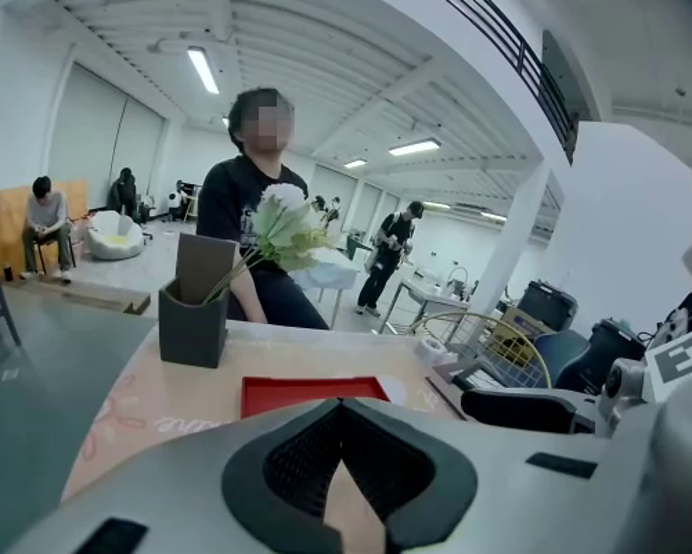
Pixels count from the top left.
**Question:** Could you estimate how far point x=497, y=143 is from the camera?
**Answer:** 2.26 metres.

**Question:** which one is more distant the red tray at x=307, y=394 or point x=339, y=172
**Answer:** Point x=339, y=172.

**Question:** How far does the camera sit from point x=399, y=194?
**Answer:** 5.44 metres.

**Question:** depth from camera for point x=331, y=193
**Answer:** 5.07 metres.

**Question:** From where this photo was taken, how far away is point x=514, y=355?
**Answer:** 1.29 metres.

**Question:** Next: point x=504, y=164 or point x=341, y=400, which is closer to the camera?
**Answer:** Point x=341, y=400.

